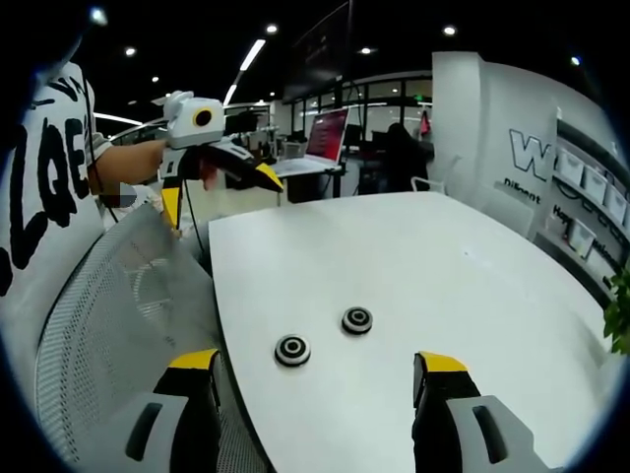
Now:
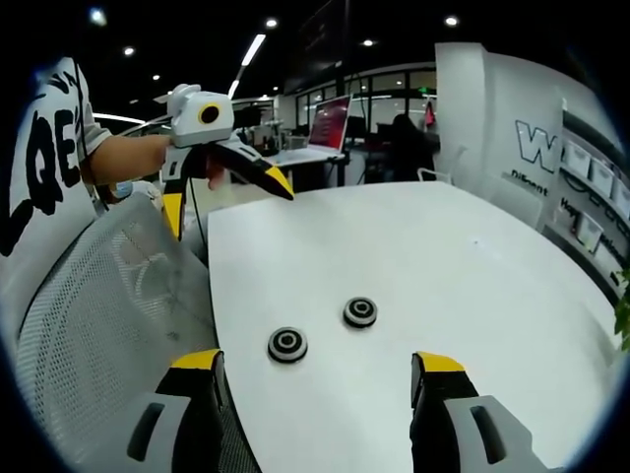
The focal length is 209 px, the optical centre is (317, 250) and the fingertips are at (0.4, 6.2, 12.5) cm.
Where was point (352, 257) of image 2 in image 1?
[349, 268]
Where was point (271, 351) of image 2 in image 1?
[278, 356]
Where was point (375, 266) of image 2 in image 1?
[370, 276]
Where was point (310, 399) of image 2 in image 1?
[314, 399]
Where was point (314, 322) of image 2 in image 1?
[314, 329]
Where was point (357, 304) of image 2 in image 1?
[355, 313]
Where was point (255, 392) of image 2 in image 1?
[264, 394]
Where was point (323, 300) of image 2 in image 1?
[321, 306]
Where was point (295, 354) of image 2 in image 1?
[300, 358]
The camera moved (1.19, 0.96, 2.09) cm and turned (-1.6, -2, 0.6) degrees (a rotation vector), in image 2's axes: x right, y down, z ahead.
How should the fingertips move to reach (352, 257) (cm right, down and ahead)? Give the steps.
Same point in image 1: (349, 268)
Lens distortion: small
Corrected for the turn = (349, 268) rotated by (1.6, 2, -0.6) degrees = (357, 262)
Parallax in x = 357 - 352 = 5 px, too small to triangulate
Depth by eye ≈ 36.7 cm
Right of the camera ≈ 6.3 cm
Down from the camera ≈ 1.2 cm
Offset = (right, down, depth) - fingertips = (6.3, 1.2, 36.7) - (0.4, 6.2, 12.5) = (5.9, -5.0, 24.2) cm
If I closed now, would that point be between the fingertips? no
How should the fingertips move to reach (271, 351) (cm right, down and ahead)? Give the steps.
Same point in image 1: (278, 356)
Lens distortion: small
Corrected for the turn = (278, 356) rotated by (1.6, 2, -0.6) degrees = (287, 349)
Parallax in x = 287 - 271 = 16 px
Pixels from centre = 287 - 317 = -30 px
Depth = (focal length · move right - pixels from centre · move ahead) / parallax = (209 · 1.19 - (-30) · 2.09) / 16 = (248.71 - (-62.7)) / 16 = 311.41 / 16 = 19.5 cm
Right of the camera ≈ -4.8 cm
Down from the camera ≈ 10.4 cm
Offset = (right, down, depth) - fingertips = (-4.8, 10.4, 19.5) - (0.4, 6.2, 12.5) = (-5.2, 4.2, 7.0) cm
If I closed now, would that point be between the fingertips? no
